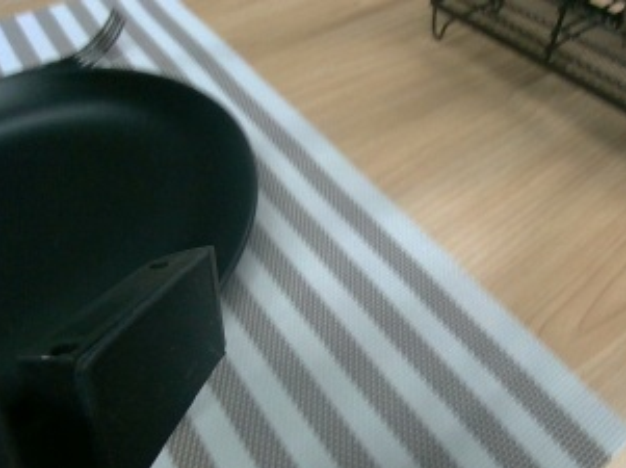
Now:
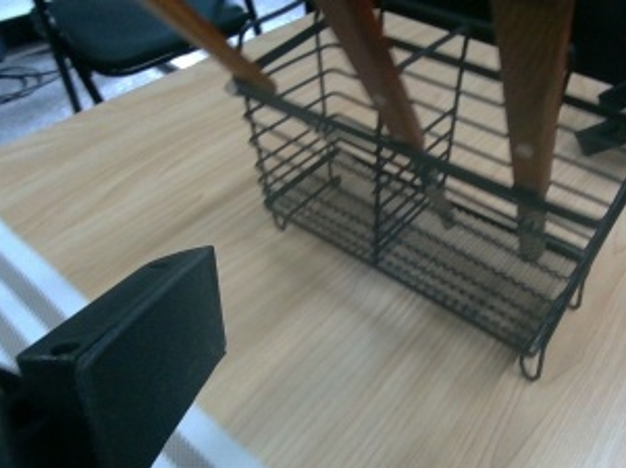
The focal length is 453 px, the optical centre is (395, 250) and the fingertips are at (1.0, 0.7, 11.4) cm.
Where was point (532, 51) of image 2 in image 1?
out of view
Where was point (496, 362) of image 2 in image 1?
out of view
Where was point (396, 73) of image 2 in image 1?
out of view
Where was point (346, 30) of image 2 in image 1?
out of view
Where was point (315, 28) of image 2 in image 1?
out of view
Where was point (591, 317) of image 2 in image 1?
out of view
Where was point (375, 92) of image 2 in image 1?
out of view
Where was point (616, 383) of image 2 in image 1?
out of view
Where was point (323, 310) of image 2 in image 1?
[478, 108]
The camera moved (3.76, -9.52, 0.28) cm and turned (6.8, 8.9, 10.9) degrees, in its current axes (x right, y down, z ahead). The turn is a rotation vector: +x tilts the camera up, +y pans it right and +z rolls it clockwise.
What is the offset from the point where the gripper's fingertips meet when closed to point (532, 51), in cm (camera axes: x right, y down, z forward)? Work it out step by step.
Same point in image 1: out of view, so can't triangulate
Depth ≈ 11.2 cm
Right of the camera = (x − centre x) × depth / focal length = (532 − 395) × 11.2 / 453 = 3.4 cm
Down from the camera = (y − centre y) × depth / focal length = (51 − 250) × 11.2 / 453 = -4.9 cm
From the fingertips = (right, down, depth) − fingertips = (3.4, -4.9, 11.2) − (1.0, 0.7, 11.4) = (2.4, -5.6, -0.2) cm
Would the fingertips close on that exact spot? no
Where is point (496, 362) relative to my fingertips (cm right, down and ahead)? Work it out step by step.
Same point in image 1: out of view, so can't triangulate
Depth ≈ 26.6 cm
Right of the camera = (x − centre x) × depth / focal length = (496 − 395) × 26.6 / 453 = 5.9 cm
Down from the camera = (y − centre y) × depth / focal length = (362 − 250) × 26.6 / 453 = 6.6 cm
From the fingertips = (right, down, depth) − fingertips = (5.9, 6.6, 26.6) − (1.0, 0.7, 11.4) = (4.9, 5.9, 15.2) cm
Would the fingertips close on that exact spot? no
